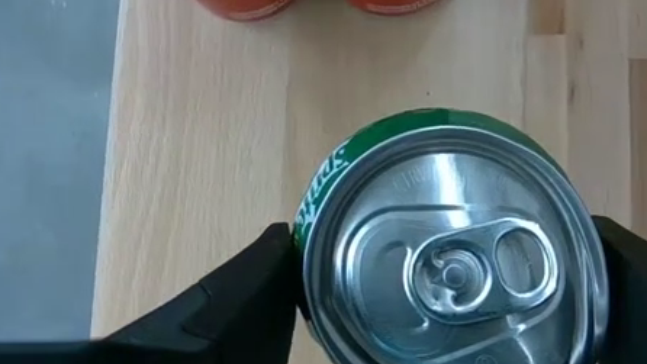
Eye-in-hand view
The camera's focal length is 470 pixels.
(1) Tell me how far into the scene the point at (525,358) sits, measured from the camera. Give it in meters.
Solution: 0.077 m.
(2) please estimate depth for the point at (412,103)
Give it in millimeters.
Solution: 205 mm.
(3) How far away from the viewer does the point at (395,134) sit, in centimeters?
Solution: 8.5 cm.
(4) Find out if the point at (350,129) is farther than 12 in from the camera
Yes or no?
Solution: No.
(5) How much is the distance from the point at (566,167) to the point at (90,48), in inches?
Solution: 52.4 in.
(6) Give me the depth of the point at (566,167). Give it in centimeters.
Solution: 32.5 cm.
